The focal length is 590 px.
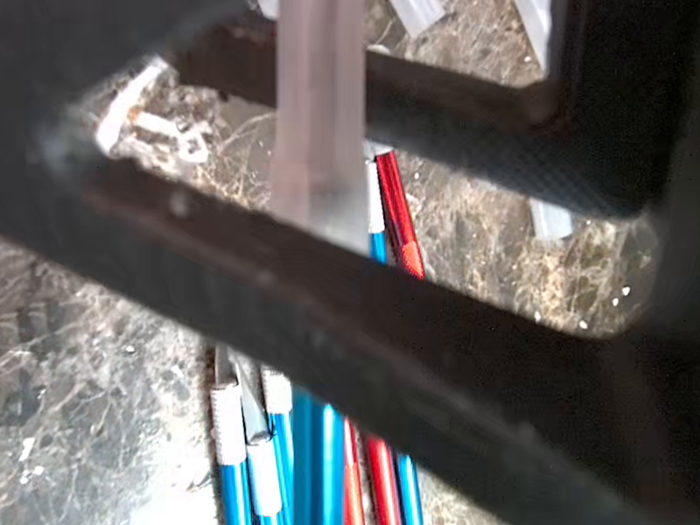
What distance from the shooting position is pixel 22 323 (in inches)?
5.48

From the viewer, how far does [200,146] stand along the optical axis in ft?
0.529

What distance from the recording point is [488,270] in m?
0.219

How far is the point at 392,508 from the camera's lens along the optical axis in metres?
0.190

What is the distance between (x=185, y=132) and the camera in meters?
0.159

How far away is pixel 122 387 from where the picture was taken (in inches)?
5.99

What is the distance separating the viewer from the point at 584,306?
0.810ft

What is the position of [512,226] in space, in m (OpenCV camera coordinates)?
(0.060, -0.012, 0.224)

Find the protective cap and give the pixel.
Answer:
(316,80)

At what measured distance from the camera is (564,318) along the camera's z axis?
0.241 m

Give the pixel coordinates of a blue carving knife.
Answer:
[319, 481]
